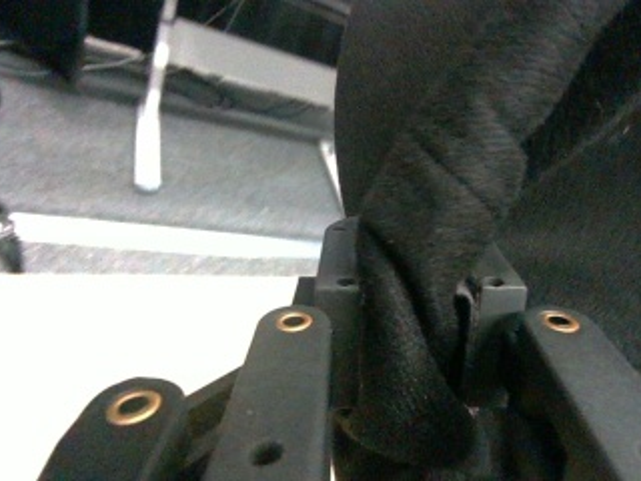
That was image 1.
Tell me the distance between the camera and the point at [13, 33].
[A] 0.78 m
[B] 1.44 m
[B] 1.44 m

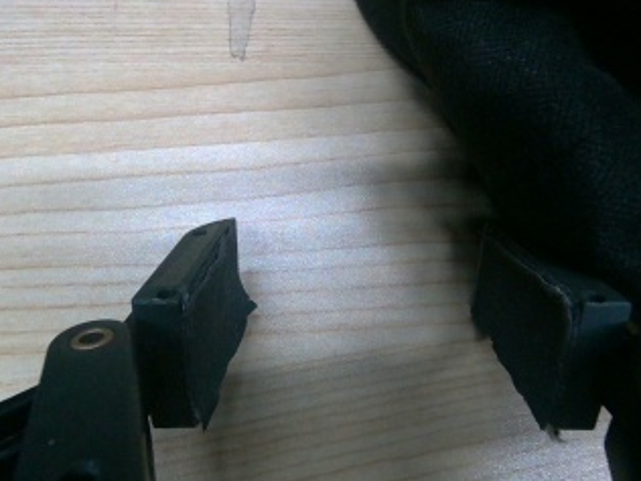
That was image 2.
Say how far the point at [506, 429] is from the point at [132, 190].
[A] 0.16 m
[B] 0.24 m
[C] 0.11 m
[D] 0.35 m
[C] 0.11 m

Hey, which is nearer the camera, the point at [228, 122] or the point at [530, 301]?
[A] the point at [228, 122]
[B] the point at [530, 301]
[B] the point at [530, 301]

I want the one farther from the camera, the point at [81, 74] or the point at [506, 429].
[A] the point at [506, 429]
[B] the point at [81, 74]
[B] the point at [81, 74]

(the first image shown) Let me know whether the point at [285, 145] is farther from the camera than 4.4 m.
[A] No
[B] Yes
[A] No

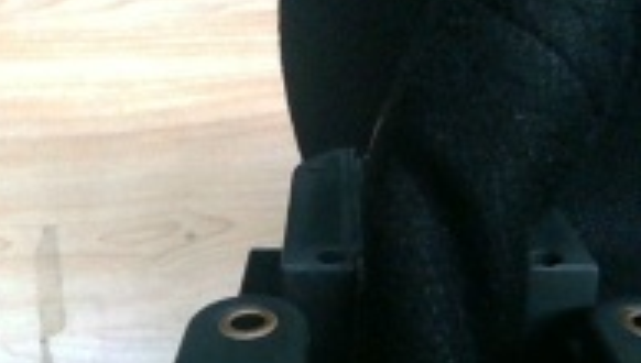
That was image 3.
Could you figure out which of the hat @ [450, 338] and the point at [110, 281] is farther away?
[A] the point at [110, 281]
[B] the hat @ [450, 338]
[A] the point at [110, 281]

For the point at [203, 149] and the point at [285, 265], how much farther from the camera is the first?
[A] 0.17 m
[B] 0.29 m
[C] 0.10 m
[B] 0.29 m

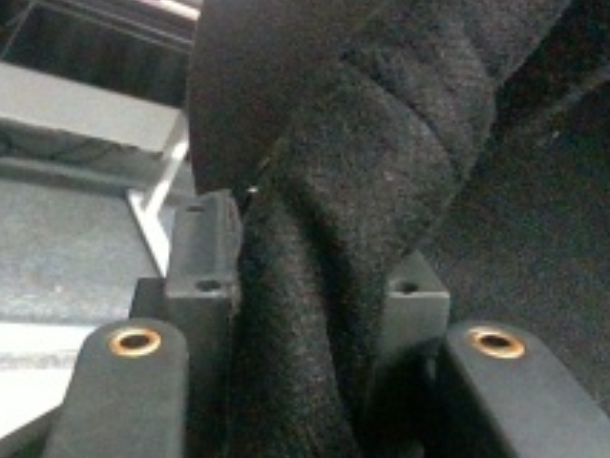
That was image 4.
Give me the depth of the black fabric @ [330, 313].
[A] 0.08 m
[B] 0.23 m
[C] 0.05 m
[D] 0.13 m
[A] 0.08 m

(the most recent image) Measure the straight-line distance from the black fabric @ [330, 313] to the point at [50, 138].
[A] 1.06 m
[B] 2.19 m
[B] 2.19 m

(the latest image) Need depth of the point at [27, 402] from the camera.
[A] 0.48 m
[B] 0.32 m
[A] 0.48 m

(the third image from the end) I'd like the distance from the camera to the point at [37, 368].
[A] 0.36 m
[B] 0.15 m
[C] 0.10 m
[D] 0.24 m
[C] 0.10 m

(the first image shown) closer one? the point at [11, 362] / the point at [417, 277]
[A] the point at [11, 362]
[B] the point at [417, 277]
[B] the point at [417, 277]

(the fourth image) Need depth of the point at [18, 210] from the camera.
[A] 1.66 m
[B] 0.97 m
[A] 1.66 m

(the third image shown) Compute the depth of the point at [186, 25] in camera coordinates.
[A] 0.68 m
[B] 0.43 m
[B] 0.43 m

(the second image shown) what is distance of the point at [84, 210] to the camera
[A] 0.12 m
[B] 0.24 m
[A] 0.12 m

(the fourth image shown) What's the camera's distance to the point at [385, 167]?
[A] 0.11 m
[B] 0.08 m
[B] 0.08 m

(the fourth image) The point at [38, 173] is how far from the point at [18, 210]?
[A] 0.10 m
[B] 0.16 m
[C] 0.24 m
[C] 0.24 m

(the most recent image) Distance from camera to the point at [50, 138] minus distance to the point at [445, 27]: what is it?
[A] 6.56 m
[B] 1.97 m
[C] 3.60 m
[B] 1.97 m

